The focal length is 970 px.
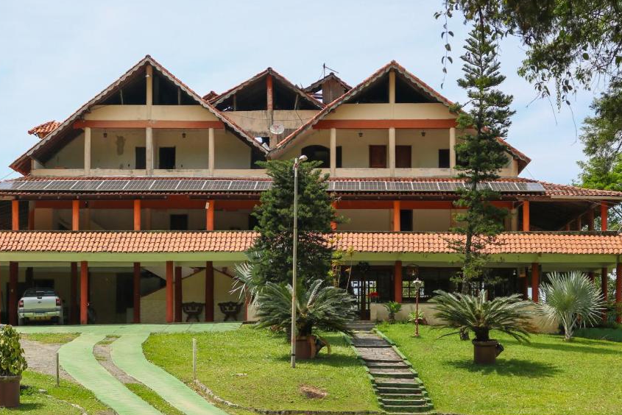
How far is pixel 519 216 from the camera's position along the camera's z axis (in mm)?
44756

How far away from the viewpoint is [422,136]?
146 feet

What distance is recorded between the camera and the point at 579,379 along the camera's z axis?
26.4 metres

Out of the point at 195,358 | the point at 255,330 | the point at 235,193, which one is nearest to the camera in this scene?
the point at 195,358

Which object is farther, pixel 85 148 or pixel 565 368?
pixel 85 148

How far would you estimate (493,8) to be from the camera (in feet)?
40.6

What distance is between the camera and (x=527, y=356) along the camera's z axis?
1164 inches

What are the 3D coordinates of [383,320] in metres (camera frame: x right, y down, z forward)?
(2.85, 4.42, 37.77)

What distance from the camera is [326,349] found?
30.2 metres

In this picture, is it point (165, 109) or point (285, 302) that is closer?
point (285, 302)

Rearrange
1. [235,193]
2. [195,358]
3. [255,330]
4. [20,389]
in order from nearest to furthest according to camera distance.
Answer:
[20,389] → [195,358] → [255,330] → [235,193]

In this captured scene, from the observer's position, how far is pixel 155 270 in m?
42.7

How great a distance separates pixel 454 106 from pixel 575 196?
6604 mm

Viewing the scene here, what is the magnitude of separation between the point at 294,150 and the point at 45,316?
1333 centimetres

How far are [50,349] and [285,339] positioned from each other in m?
7.50

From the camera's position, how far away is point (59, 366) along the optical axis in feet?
87.3

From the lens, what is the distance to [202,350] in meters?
30.1

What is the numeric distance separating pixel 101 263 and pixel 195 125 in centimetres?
725

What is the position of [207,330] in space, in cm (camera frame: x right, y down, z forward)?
(-374, 445, 3500)

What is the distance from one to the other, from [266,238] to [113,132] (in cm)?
1371

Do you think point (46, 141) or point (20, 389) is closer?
point (20, 389)

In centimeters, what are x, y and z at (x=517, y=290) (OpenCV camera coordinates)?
(922, 369, 4320)

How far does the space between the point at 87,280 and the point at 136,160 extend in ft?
24.4
